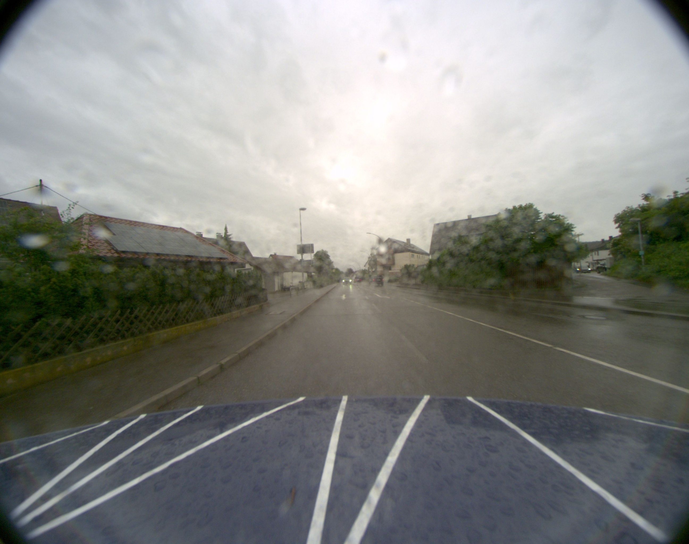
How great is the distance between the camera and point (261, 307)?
11081 millimetres

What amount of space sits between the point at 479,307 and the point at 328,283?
90.6ft

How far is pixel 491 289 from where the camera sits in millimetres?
17028

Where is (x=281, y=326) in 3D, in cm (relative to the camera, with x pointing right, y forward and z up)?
(-206, 768, -164)

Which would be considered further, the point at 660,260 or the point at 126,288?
the point at 660,260

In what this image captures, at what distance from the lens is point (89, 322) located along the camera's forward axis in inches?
173

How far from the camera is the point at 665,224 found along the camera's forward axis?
16.4 meters

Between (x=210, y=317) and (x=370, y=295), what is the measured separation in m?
13.1

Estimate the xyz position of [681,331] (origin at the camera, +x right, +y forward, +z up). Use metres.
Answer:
(8.50, 6.13, -1.45)

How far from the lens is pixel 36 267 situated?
5893 millimetres

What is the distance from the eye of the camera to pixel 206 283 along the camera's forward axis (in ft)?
25.2

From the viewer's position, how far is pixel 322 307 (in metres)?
12.8

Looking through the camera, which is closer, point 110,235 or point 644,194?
point 110,235

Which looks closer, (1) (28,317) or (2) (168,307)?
(1) (28,317)

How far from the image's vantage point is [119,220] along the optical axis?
43.8 ft

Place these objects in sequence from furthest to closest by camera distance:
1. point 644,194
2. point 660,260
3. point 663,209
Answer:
point 644,194 > point 663,209 > point 660,260

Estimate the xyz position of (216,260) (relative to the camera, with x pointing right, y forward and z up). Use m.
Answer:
(-7.53, 14.05, 0.82)

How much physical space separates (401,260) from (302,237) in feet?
145

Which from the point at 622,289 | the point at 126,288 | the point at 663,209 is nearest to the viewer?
the point at 126,288

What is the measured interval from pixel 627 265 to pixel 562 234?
9155 mm

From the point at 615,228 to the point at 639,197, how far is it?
349 cm

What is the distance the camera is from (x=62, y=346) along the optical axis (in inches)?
157

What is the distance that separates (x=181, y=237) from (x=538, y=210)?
2194 cm
